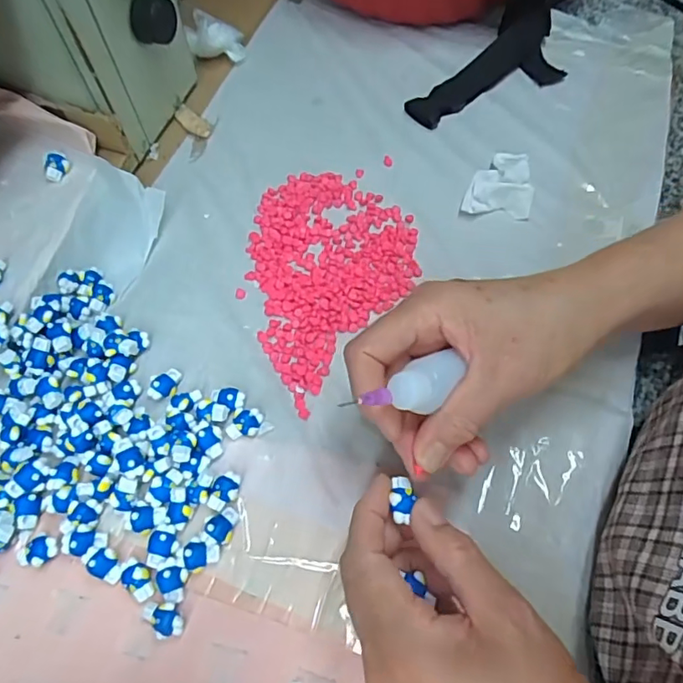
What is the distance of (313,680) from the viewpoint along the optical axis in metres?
0.26

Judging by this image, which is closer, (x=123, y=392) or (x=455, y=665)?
(x=455, y=665)

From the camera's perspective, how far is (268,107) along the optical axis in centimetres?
44.4

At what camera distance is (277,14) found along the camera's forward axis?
505 mm

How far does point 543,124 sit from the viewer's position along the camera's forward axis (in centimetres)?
42.5

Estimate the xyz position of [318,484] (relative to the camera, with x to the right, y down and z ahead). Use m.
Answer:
(-0.013, 0.081, 0.301)

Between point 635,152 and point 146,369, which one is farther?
point 635,152

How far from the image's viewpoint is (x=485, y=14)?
1.628ft

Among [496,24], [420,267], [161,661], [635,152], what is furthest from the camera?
[496,24]

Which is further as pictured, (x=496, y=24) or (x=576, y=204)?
(x=496, y=24)

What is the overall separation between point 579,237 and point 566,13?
0.27m

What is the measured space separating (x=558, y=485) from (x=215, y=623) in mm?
198

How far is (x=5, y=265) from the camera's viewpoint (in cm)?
34.5

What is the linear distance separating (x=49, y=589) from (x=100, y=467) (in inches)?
2.57

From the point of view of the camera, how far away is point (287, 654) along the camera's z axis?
0.863 feet

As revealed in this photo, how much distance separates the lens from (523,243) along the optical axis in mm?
371

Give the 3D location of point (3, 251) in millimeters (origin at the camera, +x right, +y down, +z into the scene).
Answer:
(-224, -60, 352)

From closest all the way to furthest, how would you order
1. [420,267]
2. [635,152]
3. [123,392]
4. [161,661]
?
1. [161,661]
2. [123,392]
3. [420,267]
4. [635,152]

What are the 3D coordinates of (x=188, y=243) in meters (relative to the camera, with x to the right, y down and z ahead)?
(-0.108, -0.069, 0.376)

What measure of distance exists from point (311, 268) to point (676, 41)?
1.356 ft

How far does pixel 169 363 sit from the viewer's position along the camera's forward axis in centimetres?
33.5

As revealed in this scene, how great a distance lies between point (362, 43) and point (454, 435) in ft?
1.31

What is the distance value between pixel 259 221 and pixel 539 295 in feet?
0.72
